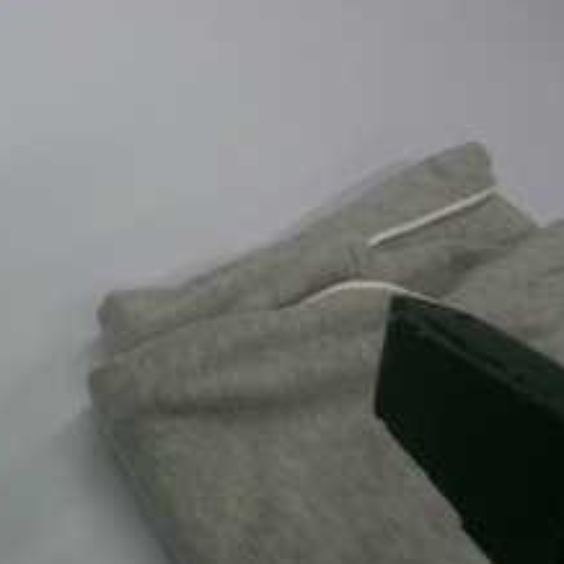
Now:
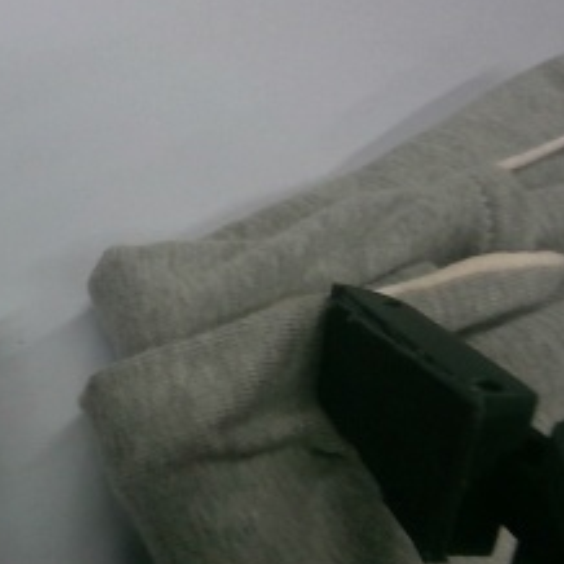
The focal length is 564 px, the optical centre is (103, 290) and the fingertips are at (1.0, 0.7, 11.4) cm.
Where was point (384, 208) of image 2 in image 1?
[289, 261]
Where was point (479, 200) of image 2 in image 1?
[347, 256]
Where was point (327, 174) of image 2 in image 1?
[266, 241]
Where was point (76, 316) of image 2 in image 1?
[90, 343]
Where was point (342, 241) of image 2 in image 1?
[260, 282]
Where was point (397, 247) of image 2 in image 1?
[297, 284]
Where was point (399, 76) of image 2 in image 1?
[328, 165]
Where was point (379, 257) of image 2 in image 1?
[286, 291]
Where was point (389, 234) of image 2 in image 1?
[292, 276]
